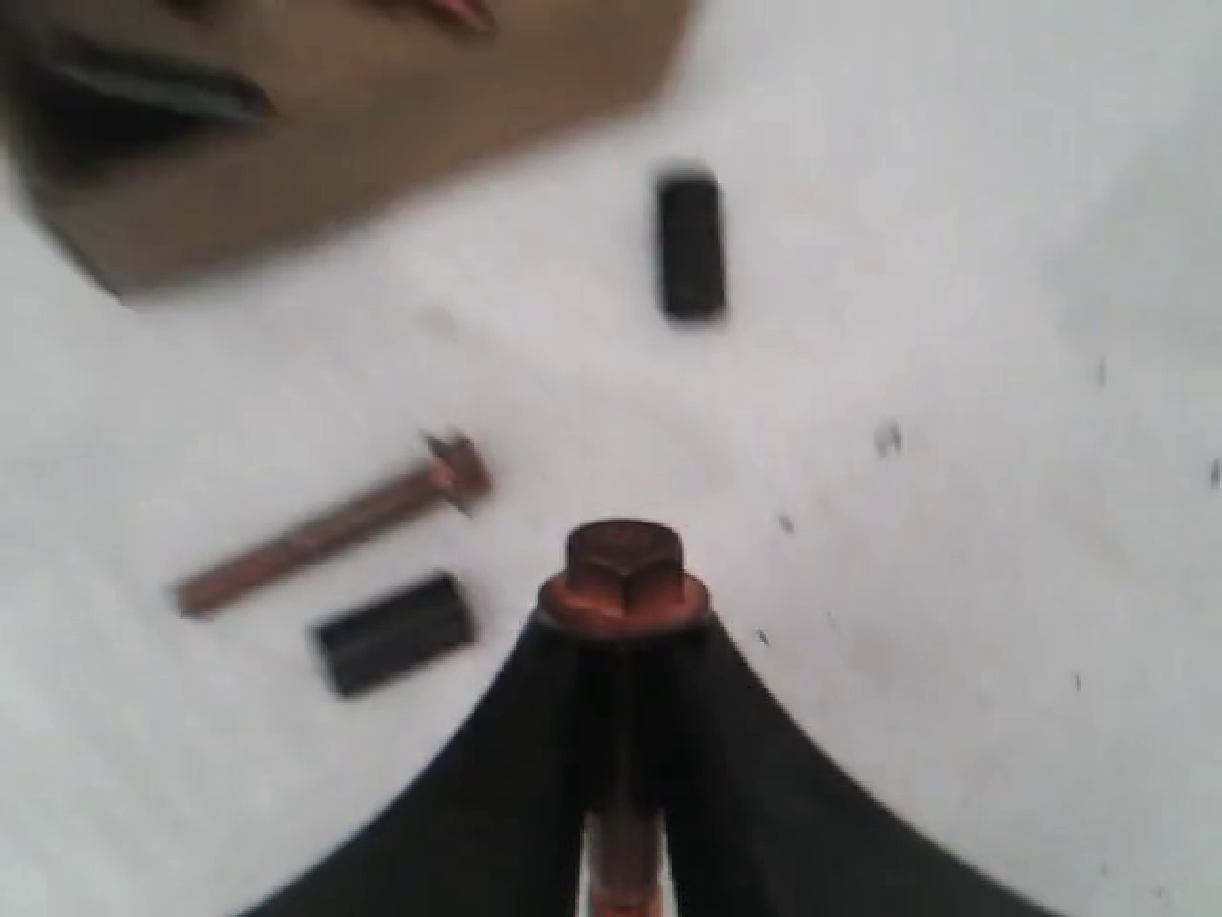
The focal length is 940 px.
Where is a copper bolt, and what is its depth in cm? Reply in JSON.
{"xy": [455, 476], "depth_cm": 24.4}
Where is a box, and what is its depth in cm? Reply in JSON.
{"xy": [363, 104], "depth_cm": 21.8}
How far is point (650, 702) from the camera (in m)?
0.10
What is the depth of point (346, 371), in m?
0.24
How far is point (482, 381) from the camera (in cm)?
24.9
